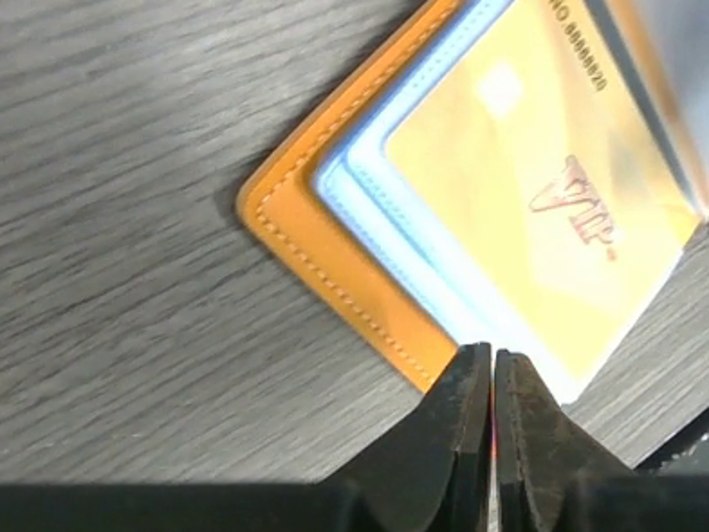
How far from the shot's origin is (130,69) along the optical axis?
0.13m

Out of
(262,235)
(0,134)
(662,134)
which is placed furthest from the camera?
(662,134)

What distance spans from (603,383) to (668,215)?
5.3cm

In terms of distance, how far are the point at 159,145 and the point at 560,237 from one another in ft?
0.28

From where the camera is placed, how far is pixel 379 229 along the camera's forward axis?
15.2 cm

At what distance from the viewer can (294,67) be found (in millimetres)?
143

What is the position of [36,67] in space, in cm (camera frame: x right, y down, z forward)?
(-4.6, -2.9, 12.5)

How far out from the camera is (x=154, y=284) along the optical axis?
14.3 cm

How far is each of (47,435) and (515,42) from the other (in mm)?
111

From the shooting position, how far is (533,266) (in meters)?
0.17

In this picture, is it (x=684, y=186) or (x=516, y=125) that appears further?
(x=684, y=186)

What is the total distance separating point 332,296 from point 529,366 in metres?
0.04

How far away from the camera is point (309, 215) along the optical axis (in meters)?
0.15

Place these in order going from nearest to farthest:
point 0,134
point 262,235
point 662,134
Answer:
point 0,134 → point 262,235 → point 662,134

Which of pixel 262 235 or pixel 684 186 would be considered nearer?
pixel 262 235

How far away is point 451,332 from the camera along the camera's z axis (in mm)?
169

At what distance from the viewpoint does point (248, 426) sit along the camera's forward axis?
161mm

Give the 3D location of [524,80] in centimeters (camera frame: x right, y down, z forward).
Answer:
(3.5, -3.8, 15.5)

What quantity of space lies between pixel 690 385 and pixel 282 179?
161 mm

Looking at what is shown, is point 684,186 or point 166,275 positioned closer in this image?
point 166,275

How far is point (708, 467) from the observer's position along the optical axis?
0.26 meters

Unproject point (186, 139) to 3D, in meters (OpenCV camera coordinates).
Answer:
(-0.027, -0.021, 0.138)

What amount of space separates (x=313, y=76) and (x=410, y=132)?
0.02m
